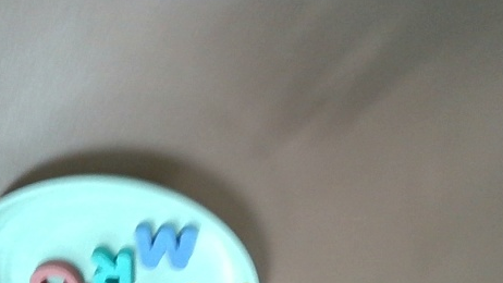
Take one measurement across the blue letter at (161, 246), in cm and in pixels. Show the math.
True size ≈ 3.6 cm
Edge pixels: (138, 245), (193, 248)
Apparent size = √((193 - 138)² + (248 - 245)²) = 55 px
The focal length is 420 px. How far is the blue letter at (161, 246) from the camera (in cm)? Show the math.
Depth = focal length × true size / apparent size = 420 × 3.6 / 55 = 27.5 cm
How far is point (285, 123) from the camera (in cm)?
25.8
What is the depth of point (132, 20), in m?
0.222
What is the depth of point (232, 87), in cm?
24.4
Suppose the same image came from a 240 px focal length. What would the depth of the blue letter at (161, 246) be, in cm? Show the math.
Depth = focal length × true size / apparent size = 240 × 3.6 / 55 = 15.7 cm
